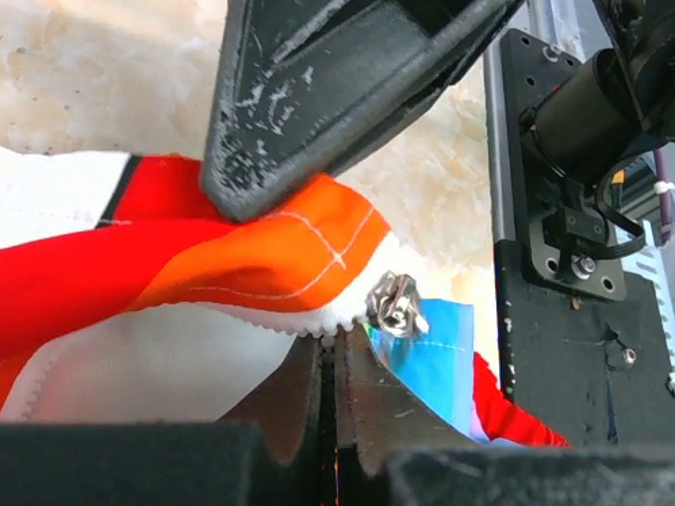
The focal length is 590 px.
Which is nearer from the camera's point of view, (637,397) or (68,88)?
(68,88)

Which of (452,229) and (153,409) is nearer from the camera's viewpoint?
(153,409)

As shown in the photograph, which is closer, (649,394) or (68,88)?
(68,88)

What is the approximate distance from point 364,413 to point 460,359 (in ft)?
0.460

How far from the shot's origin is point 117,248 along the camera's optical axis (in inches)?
4.82

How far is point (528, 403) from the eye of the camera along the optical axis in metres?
0.280

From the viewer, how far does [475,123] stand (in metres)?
0.362

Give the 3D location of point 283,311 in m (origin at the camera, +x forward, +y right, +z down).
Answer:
(0.128, -0.012, 0.013)

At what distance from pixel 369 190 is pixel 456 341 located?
0.348 feet

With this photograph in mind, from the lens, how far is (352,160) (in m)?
0.160

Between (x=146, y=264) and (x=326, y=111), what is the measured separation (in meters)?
0.050

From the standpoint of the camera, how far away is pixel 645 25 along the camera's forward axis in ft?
0.871

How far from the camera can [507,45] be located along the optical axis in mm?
401

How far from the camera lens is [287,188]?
12.2 centimetres

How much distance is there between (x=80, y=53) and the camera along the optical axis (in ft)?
0.852

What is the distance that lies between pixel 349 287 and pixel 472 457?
0.097m

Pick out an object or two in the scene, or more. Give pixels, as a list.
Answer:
- small metal slider (398, 303)

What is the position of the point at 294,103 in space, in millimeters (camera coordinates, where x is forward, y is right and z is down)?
(124, -9, -32)
